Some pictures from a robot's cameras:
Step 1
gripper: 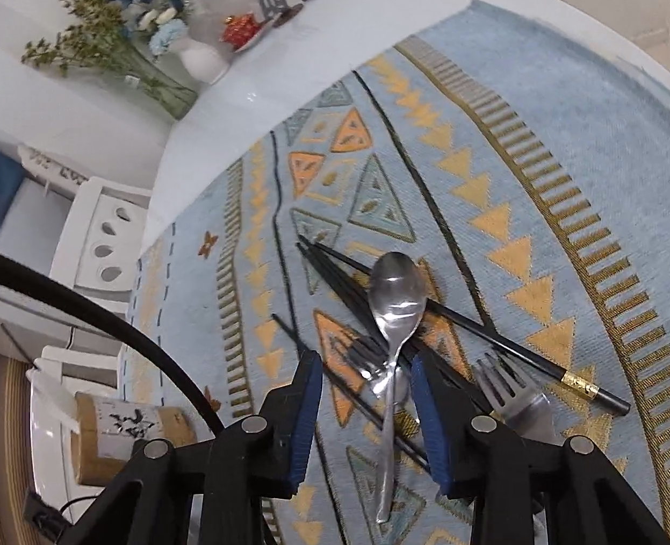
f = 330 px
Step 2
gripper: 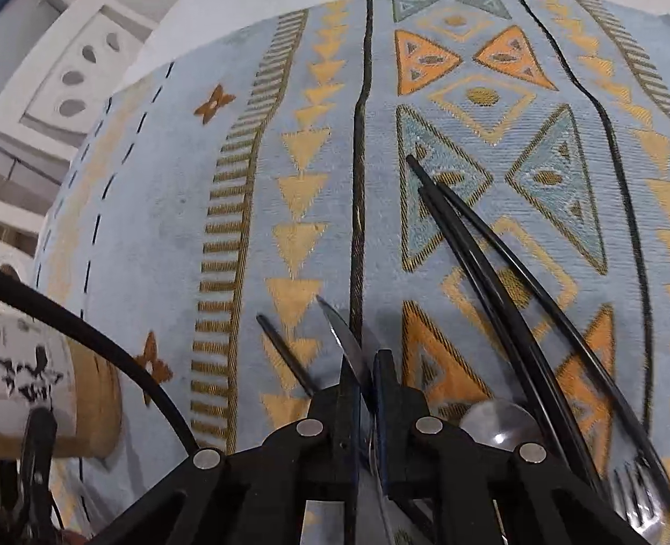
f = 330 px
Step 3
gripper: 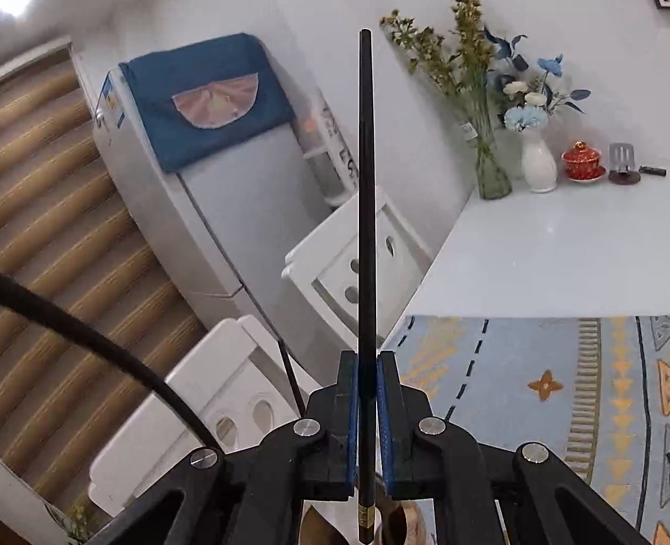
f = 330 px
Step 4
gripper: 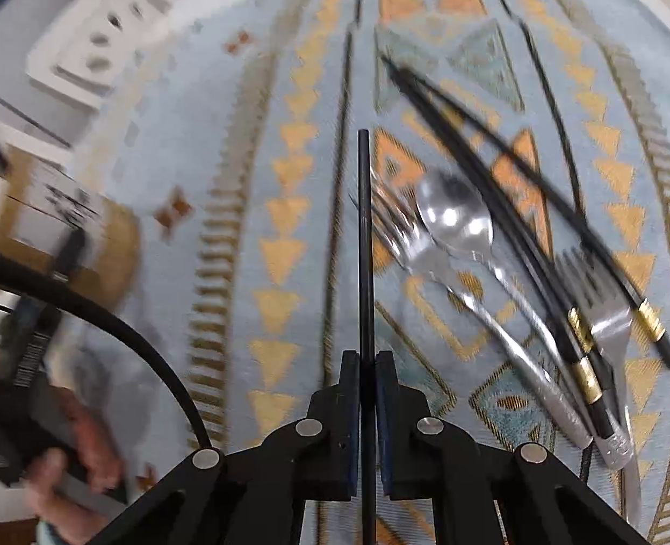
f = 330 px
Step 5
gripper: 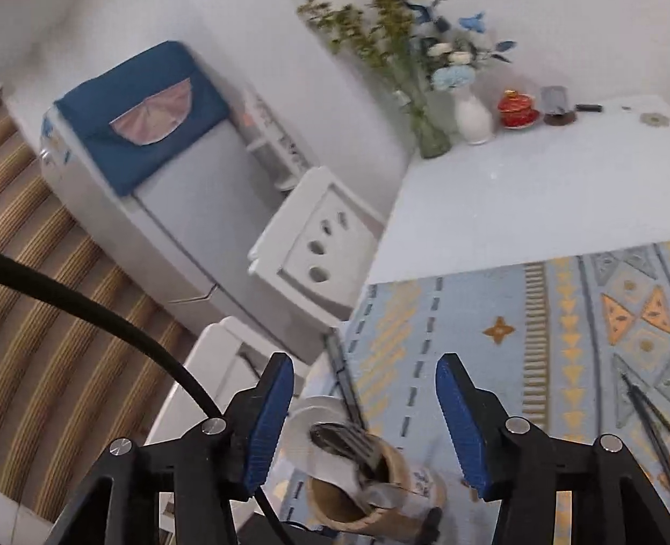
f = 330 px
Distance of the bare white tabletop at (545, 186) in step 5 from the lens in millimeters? About 511mm
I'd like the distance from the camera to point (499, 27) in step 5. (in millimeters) About 571mm
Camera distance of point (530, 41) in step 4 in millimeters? About 150mm
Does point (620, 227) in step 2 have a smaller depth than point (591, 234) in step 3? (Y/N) Y
